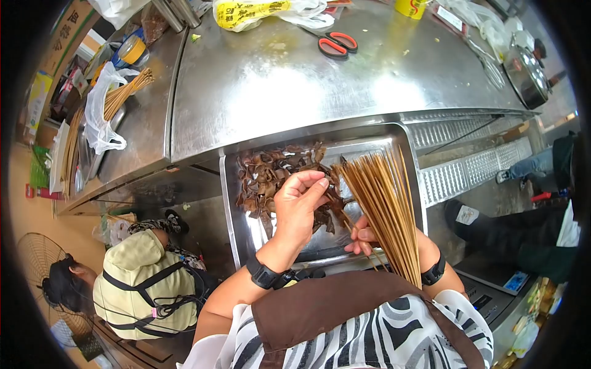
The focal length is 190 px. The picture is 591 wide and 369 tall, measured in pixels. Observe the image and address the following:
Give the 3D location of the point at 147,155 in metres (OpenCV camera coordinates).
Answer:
(-0.315, -0.048, 0.305)

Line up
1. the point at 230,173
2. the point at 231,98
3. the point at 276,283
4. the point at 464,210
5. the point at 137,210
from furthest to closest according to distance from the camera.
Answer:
the point at 137,210 → the point at 464,210 → the point at 230,173 → the point at 231,98 → the point at 276,283

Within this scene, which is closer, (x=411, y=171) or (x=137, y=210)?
(x=411, y=171)

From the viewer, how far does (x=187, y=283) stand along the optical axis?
53.9 centimetres

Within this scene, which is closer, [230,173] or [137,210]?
[230,173]

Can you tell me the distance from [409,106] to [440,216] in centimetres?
111.6

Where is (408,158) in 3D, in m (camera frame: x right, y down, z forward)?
(0.227, -0.042, 0.339)

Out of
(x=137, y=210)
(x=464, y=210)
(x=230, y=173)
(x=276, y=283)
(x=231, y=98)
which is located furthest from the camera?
(x=137, y=210)

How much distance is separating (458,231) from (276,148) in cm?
135.5

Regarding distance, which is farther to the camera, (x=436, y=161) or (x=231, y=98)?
(x=436, y=161)

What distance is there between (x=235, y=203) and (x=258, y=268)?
0.482 feet

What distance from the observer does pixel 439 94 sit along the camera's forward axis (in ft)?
0.890

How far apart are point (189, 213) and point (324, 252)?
1.056 m

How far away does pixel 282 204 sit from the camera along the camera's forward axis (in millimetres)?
273

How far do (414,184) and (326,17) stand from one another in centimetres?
41.1

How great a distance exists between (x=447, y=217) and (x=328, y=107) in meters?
1.250

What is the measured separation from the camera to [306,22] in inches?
12.31

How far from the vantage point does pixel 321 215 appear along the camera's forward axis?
35.8 cm

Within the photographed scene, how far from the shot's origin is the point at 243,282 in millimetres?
252

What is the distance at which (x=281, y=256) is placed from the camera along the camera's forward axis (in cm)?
25.7

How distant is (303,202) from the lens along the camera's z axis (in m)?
0.267

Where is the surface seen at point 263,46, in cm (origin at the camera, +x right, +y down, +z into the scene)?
(-7.1, -27.7, 32.2)

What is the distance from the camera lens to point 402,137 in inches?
13.70
